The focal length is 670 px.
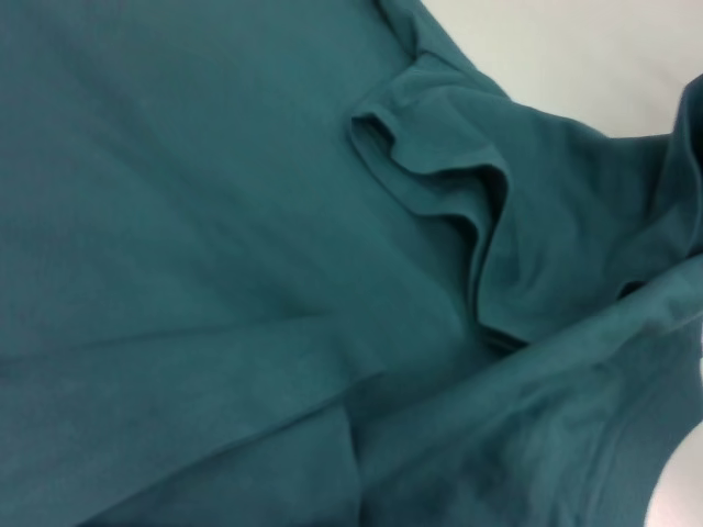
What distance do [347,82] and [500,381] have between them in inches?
6.94

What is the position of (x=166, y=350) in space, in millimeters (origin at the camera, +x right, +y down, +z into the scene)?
(-64, 30, 241)

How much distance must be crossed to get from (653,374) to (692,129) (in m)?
0.138

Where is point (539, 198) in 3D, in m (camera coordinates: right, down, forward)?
(0.101, -0.036, 0.348)

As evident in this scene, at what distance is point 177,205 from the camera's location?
10.81 inches

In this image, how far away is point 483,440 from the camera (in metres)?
0.261

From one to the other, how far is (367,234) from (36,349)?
0.143 m

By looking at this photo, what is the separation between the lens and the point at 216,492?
219 mm

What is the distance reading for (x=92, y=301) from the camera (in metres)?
0.242

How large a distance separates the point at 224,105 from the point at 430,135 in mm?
105

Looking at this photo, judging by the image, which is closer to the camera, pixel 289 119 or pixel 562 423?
pixel 562 423

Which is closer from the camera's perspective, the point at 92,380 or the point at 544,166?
the point at 92,380

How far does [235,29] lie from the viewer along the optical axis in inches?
13.57

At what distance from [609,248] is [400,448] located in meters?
0.172

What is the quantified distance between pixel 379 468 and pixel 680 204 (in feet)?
0.710

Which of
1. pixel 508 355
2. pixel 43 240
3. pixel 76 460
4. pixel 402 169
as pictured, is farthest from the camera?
pixel 402 169

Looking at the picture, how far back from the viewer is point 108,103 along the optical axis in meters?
0.292

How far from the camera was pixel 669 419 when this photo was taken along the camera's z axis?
29.9cm

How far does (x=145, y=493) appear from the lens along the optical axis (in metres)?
0.214

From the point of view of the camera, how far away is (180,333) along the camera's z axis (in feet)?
0.811

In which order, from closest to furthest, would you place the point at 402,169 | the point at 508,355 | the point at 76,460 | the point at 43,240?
1. the point at 76,460
2. the point at 43,240
3. the point at 508,355
4. the point at 402,169

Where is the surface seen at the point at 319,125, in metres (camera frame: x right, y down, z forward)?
(-0.012, -0.070, 0.327)

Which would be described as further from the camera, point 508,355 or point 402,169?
point 402,169
